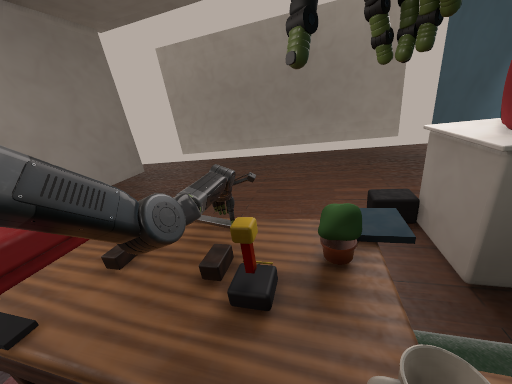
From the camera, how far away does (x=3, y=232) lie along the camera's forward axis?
1.54 m

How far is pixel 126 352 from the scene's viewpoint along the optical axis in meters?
0.42

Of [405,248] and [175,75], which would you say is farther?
[175,75]

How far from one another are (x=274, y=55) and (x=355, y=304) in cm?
643.1

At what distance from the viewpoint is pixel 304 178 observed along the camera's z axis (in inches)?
139.07

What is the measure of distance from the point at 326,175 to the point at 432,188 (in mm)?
1873

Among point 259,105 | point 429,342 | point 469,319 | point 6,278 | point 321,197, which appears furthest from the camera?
point 259,105

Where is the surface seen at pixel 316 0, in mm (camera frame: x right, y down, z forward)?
(42, -132, 147)

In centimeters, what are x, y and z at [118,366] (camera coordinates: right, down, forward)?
(-26.0, 33.0, 40.3)

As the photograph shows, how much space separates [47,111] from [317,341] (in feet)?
17.27

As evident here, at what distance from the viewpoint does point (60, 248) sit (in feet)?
5.77

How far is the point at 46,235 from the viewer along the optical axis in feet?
5.27

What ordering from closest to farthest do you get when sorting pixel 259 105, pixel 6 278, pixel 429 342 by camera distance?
pixel 429 342, pixel 6 278, pixel 259 105

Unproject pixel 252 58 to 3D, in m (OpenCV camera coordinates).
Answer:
(-0.095, -3.619, 5.773)

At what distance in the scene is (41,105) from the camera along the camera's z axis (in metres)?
3.62

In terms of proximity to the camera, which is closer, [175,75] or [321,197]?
[321,197]

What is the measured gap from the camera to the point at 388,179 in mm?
3027

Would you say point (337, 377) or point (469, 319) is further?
point (469, 319)

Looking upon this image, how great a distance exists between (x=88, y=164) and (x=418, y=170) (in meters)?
5.96

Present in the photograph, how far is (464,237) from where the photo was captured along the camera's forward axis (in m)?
1.32

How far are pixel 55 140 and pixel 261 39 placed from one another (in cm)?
512.1

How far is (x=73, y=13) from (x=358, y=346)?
19.689 feet

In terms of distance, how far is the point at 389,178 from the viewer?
10.026 ft
